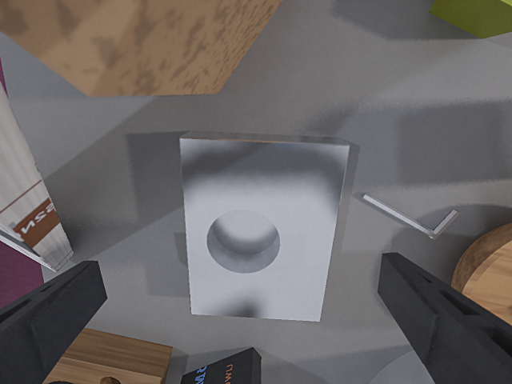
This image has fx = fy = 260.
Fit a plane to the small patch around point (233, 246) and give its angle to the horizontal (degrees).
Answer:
1 deg.
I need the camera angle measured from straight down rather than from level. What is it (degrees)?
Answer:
21 deg.
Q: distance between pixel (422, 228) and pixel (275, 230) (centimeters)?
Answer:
7.3cm.
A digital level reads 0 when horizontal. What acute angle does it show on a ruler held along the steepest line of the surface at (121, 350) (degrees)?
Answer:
90 deg.
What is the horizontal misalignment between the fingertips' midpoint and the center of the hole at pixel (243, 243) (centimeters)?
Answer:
0.2cm.
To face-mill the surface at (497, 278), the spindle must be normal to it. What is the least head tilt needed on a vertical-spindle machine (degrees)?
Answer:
0 deg.
